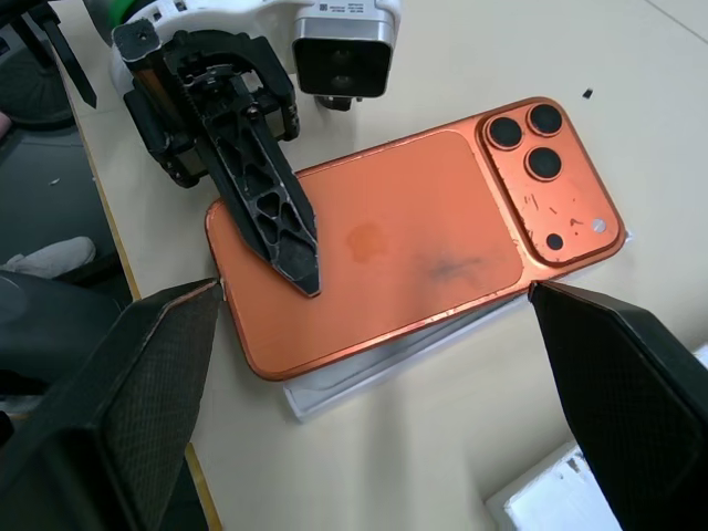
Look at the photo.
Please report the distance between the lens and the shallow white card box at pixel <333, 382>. 7.9 inches
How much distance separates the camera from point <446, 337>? 8.3 inches
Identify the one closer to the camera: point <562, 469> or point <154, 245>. point <562, 469>
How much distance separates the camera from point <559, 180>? 7.3 inches
